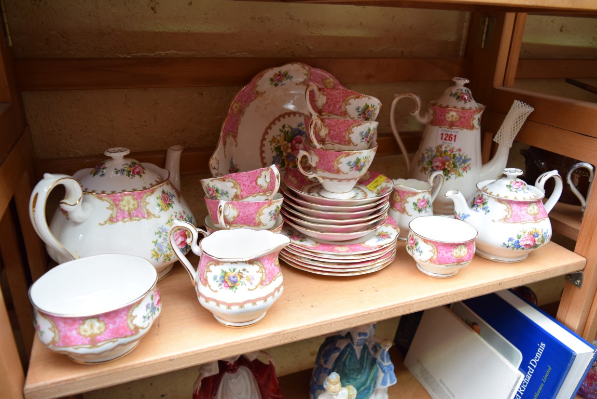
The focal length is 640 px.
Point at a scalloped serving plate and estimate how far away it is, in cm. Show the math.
Pixel: (268, 119)
Endpoints: (214, 176), (312, 68)
Size in pixels = √((312 − 214)² + (176 − 68)²) = 146 px
True size ≈ 21.1 cm
Depth = focal length × true size ÷ size in pixels = 640 × 21.1 ÷ 146 = 92.5 cm
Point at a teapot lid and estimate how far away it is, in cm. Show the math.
Pixel: (122, 174)
Endpoints: (79, 181), (168, 172)
Size in pixels = √((168 − 79)² + (181 − 172)²) = 89 px
True size ≈ 10.8 cm
Depth = focal length × true size ÷ size in pixels = 640 × 10.8 ÷ 89 = 77.7 cm
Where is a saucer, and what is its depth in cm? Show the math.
Pixel: (362, 188)
Endpoints: (287, 186), (391, 190)
Size in pixels = √((391 − 287)² + (190 − 186)²) = 104 px
True size ≈ 14.4 cm
Depth = focal length × true size ÷ size in pixels = 640 × 14.4 ÷ 104 = 88.6 cm
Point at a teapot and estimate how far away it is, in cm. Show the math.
Pixel: (114, 210)
Endpoints: (31, 220), (184, 201)
Size in pixels = √((184 − 31)² + (220 − 201)²) = 154 px
True size ≈ 18.0 cm
Depth = focal length × true size ÷ size in pixels = 640 × 18.0 ÷ 154 = 74.8 cm
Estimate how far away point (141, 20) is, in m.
0.851
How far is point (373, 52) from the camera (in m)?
1.009
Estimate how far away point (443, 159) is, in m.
0.955
